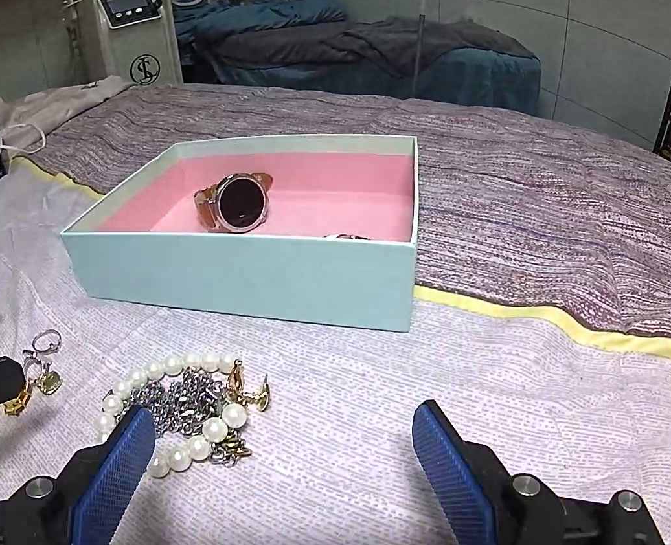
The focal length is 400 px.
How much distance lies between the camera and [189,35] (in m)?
1.490

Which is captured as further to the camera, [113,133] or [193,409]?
[113,133]

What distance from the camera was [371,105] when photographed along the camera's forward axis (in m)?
0.512

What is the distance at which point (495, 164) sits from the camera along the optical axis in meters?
0.329

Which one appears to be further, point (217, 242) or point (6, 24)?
point (6, 24)

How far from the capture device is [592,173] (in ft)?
1.042

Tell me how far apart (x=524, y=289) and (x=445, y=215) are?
0.087 metres

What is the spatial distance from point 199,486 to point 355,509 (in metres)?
0.058

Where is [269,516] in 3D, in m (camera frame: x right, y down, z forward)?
(-0.020, 0.083, 0.116)

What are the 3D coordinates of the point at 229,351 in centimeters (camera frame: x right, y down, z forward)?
(-5.0, 3.7, 18.1)

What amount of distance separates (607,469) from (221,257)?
190 millimetres

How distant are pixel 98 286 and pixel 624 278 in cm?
32.8

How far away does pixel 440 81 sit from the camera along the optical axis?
889 millimetres

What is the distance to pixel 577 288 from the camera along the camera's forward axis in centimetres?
19.5

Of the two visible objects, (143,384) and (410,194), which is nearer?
(143,384)

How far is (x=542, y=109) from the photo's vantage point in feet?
4.097

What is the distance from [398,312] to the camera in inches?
7.03
